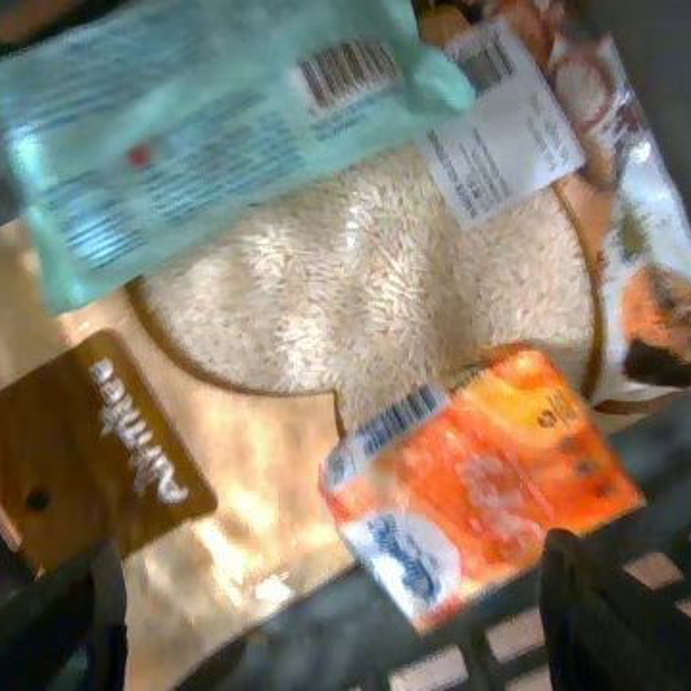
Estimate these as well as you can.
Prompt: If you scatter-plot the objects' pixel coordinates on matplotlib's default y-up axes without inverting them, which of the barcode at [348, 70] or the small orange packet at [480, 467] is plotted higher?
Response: The small orange packet

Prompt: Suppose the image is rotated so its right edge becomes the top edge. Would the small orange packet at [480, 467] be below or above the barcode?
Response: Above

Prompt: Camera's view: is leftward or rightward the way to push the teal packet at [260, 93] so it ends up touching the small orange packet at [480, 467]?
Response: Rightward

